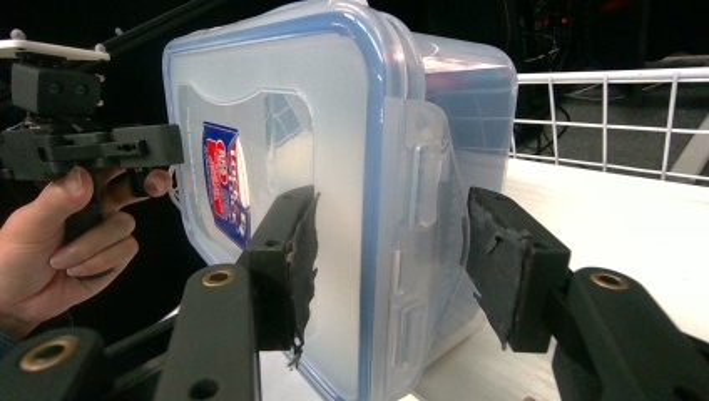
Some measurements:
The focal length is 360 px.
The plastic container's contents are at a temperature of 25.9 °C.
Range to the container seen at column 335, row 126? Tell me briefly.
=> Roughly 94 mm.
Does the surface at column 211, row 112 appear deeper in the image than the surface at column 581, row 301? Write 1 for yes and 0 for no.
=> 1
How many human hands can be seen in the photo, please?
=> There is one human hand in view.
How far away does the surface at column 584, row 380 sit from the point where this was shot? Tell me briefly.
=> 61 mm from the camera.
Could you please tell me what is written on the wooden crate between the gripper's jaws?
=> The thing between the jaws is actually a clear plastic container, not a wooden crate.
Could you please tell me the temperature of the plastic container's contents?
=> The container's contents are at 25.9 °C.
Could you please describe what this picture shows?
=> A clear plastic container with a blue-edged lid and a colourful label stands on a white surface between two black gripper jaws, while a hand at the left holds another black device.
Quick one: the surface at column 555, row 17 nearer the lens than the surface at column 517, row 216? Write 1 for yes and 0 for no.
=> 0
